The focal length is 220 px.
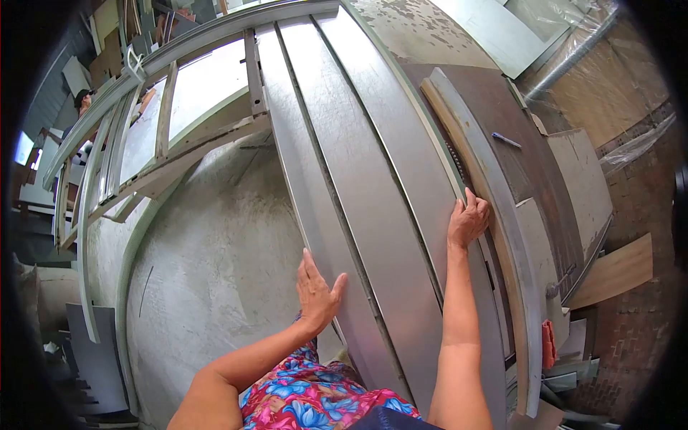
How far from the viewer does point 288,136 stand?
0.474 metres

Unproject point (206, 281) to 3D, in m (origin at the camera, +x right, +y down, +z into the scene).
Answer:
(-0.854, 0.383, 1.062)

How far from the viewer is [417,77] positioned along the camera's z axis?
0.545m

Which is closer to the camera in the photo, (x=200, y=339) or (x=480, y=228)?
(x=480, y=228)

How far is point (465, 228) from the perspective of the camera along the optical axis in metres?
0.423

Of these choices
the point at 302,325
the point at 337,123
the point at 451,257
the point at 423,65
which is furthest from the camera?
the point at 423,65

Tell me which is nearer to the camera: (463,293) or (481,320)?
(463,293)

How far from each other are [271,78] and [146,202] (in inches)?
46.38

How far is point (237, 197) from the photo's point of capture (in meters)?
1.223

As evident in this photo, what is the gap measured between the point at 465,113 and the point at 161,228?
1648mm

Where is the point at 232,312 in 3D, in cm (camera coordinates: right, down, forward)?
(-67.9, 55.0, 105.4)

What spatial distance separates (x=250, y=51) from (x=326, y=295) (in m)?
0.741

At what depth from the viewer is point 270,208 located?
1.237 m

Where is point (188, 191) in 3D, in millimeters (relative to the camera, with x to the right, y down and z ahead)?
(-1052, -157, 1146)

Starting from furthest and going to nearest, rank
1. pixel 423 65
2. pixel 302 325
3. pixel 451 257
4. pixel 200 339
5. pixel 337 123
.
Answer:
pixel 200 339 → pixel 423 65 → pixel 337 123 → pixel 451 257 → pixel 302 325

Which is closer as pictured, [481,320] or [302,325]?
[302,325]

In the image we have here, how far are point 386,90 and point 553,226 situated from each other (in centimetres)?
72.2

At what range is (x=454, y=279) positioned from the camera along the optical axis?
39.3 centimetres

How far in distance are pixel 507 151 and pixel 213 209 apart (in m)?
1.485

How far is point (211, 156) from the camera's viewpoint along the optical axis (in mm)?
1216

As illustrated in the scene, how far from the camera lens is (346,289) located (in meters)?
0.426

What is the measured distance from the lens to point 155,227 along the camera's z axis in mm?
1021

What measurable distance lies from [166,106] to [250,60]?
326 mm
